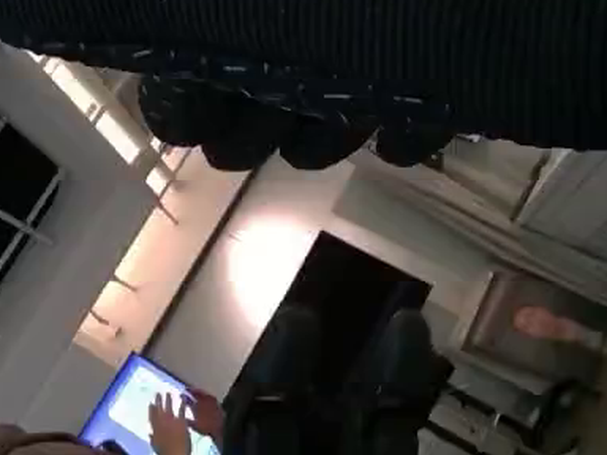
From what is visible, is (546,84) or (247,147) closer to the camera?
(546,84)

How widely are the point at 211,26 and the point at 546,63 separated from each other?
0.113ft

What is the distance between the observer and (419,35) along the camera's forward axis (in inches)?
2.55

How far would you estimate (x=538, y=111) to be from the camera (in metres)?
0.063

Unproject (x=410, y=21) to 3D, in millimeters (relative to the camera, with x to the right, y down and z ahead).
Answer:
(11, -21, 65)

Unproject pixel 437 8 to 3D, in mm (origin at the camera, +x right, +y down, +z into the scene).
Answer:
(13, -21, 64)

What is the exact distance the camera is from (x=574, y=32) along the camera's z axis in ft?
0.196

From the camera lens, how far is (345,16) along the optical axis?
66mm

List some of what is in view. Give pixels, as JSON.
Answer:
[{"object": "lit blue screen", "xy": [131, 403]}]

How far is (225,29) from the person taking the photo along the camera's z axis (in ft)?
0.228

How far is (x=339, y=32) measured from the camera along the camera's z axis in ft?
0.220

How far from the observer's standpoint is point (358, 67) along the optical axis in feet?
0.224

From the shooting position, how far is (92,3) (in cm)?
7.3
